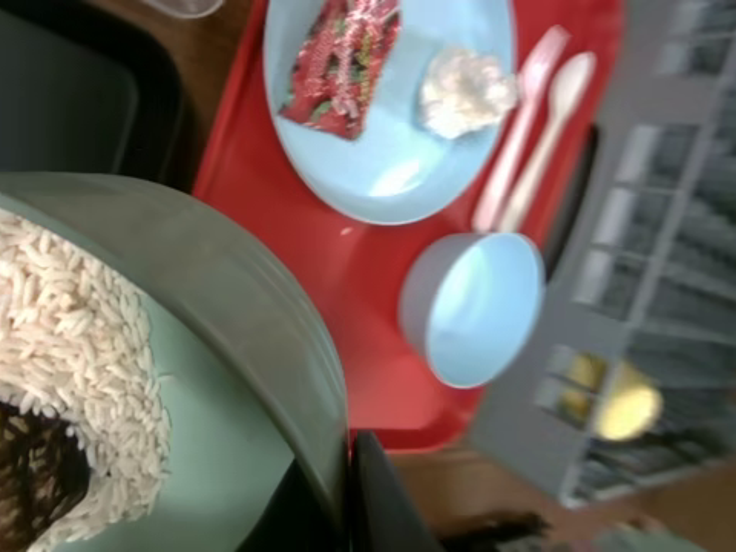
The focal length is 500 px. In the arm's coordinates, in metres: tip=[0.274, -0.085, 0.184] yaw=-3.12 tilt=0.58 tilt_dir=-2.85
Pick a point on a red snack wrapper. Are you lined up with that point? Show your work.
Red snack wrapper: at (353, 32)
Spot straight below the gripper: (138, 241)
Error right in the image ~ 0.117 m
Error up in the image ~ 0.105 m
Image right, in the arm's axes = (cos(yaw), sin(yaw)) = (cos(-3.12), sin(-3.12)) = (-1.000, -0.022)
Image up, in the arm's axes = (-sin(yaw), cos(yaw)) = (0.022, -1.000)
Move = error right * image right + error up * image up = 0.117 * (-1.000, -0.022) + 0.105 * (0.022, -1.000) = (-0.115, -0.108) m
Target = tip + move = (0.274, -0.085) + (-0.115, -0.108) = (0.159, -0.193) m
Length of the move = sqrt((-0.115)**2 + (-0.108)**2) = 0.158 m
Lined up (within 0.02 m)? 0.158 >= 0.02, so no
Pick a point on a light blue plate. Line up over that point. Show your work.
Light blue plate: at (387, 177)
Spot straight below the gripper: (138, 241)
Error right in the image ~ 0.154 m
Error up in the image ~ 0.025 m
Image right, in the arm's axes = (cos(yaw), sin(yaw)) = (cos(-3.12), sin(-3.12)) = (-1.000, -0.022)
Image up, in the arm's axes = (-sin(yaw), cos(yaw)) = (0.022, -1.000)
Move = error right * image right + error up * image up = 0.154 * (-1.000, -0.022) + 0.025 * (0.022, -1.000) = (-0.153, -0.028) m
Target = tip + move = (0.274, -0.085) + (-0.153, -0.028) = (0.121, -0.113) m
Length of the move = sqrt((-0.153)**2 + (-0.028)**2) = 0.156 m
Lined up already (within 0.02 m)? 0.156 >= 0.02, so no
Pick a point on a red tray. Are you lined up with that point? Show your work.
Red tray: at (342, 253)
Spot straight below the gripper: (138, 241)
Error right in the image ~ 0.124 m
Error up in the image ~ -0.024 m
Image right, in the arm's axes = (cos(yaw), sin(yaw)) = (cos(-3.12), sin(-3.12)) = (-1.000, -0.022)
Image up, in the arm's axes = (-sin(yaw), cos(yaw)) = (0.022, -1.000)
Move = error right * image right + error up * image up = 0.124 * (-1.000, -0.022) + (-0.024) * (0.022, -1.000) = (-0.125, 0.021) m
Target = tip + move = (0.274, -0.085) + (-0.125, 0.021) = (0.149, -0.064) m
Length of the move = sqrt((-0.125)**2 + 0.021**2) = 0.127 m
Lined up (within 0.02 m)? 0.127 >= 0.02, so no
